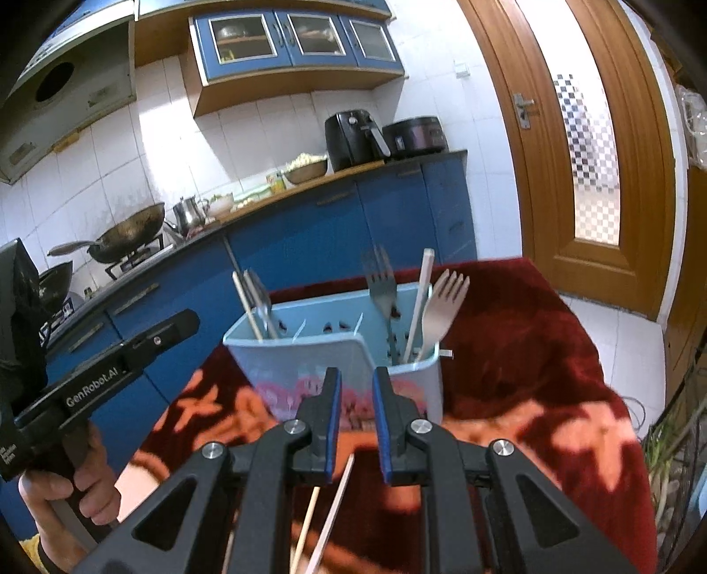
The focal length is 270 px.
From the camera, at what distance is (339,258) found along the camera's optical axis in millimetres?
881

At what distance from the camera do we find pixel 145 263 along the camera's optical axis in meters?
0.519

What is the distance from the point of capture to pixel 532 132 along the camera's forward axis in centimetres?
84.6

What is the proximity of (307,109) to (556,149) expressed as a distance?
1.245 metres

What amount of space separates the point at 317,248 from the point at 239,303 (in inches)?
11.48

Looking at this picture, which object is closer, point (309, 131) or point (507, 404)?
point (507, 404)

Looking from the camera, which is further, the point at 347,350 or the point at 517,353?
the point at 517,353

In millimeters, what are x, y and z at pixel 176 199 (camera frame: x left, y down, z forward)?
(744, -451, 895)

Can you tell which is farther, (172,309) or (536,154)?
(536,154)

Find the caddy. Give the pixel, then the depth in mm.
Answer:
(309,362), 204 mm

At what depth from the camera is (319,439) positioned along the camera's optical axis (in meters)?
0.075

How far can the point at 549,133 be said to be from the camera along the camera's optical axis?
79.0 centimetres

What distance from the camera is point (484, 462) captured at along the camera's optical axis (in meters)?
0.065

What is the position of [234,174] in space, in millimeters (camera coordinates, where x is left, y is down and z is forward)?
(533, -591, 1024)

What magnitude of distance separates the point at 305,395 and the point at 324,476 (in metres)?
0.168

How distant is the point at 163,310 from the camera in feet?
1.867

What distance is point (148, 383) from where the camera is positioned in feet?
1.847

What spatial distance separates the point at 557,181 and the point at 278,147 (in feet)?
4.401
